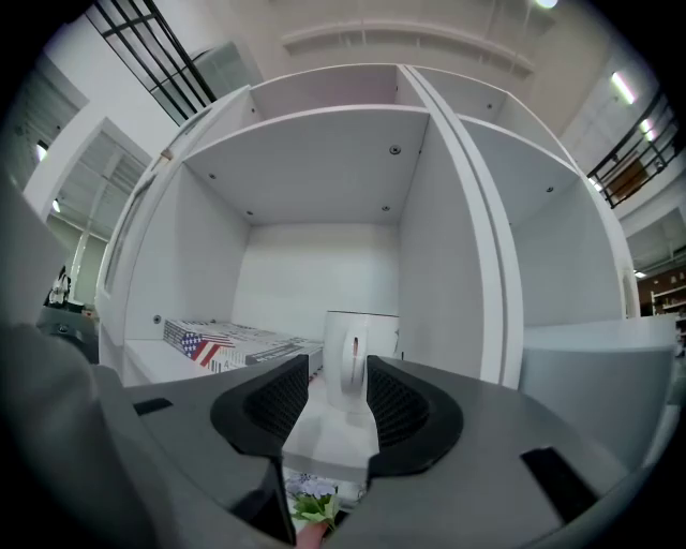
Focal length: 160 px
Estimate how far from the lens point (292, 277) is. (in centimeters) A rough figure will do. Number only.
37
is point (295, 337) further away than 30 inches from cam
no
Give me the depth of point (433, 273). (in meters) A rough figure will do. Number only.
0.16
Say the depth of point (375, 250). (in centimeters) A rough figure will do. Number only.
35
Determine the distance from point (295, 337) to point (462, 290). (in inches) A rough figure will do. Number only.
12
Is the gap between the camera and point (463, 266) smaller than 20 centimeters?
yes
